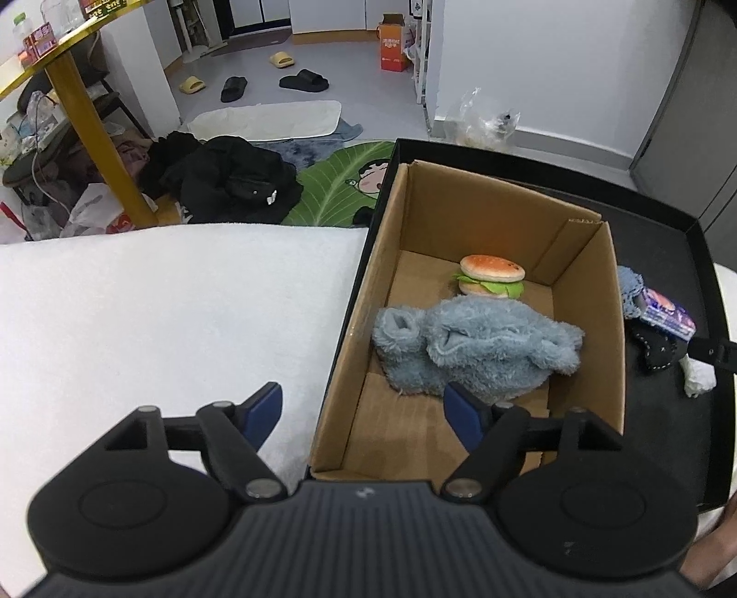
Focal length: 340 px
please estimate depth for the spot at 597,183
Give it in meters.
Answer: 0.284 meters
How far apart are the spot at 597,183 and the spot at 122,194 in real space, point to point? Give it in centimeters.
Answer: 100.1 centimeters
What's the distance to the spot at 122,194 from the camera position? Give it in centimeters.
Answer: 70.9 centimeters
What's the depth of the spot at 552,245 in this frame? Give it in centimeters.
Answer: 21.8 centimeters
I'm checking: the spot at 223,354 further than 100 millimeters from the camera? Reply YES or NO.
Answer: YES
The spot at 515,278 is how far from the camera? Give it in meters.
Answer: 0.214 meters
